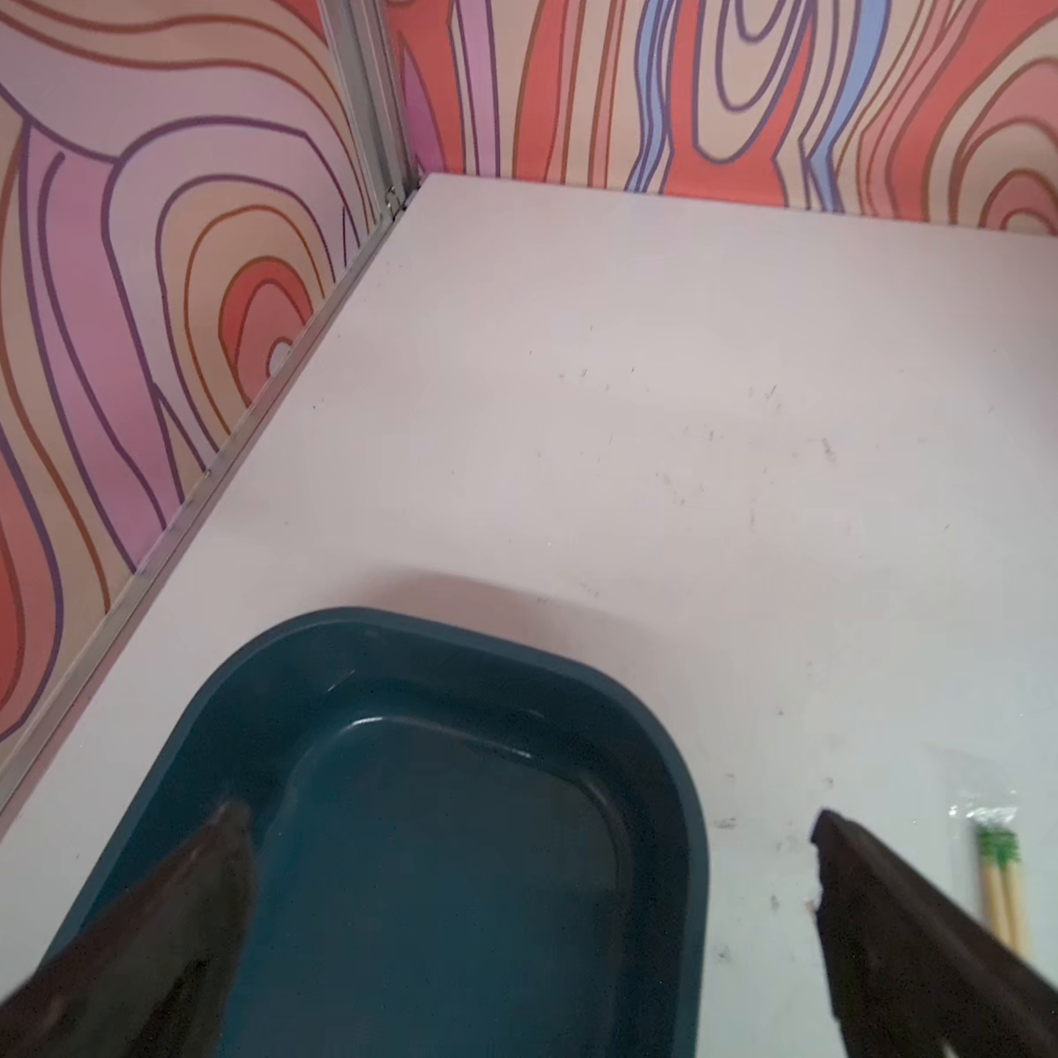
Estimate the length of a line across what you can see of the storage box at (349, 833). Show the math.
Physical size ≈ 16.4 cm
Opposite edges: (114, 833), (704, 833)
Apparent size = 704 − 114 = 590 px
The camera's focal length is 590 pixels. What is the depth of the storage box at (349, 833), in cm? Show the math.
Depth = focal length × physical size / apparent size = 590 × 16.4 / 590 = 16.4 cm
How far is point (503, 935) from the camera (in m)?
0.20
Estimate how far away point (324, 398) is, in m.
0.35
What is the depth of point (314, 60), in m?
0.41
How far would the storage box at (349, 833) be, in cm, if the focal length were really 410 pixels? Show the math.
Depth = focal length × physical size / apparent size = 410 × 16.4 / 590 = 11.4 cm
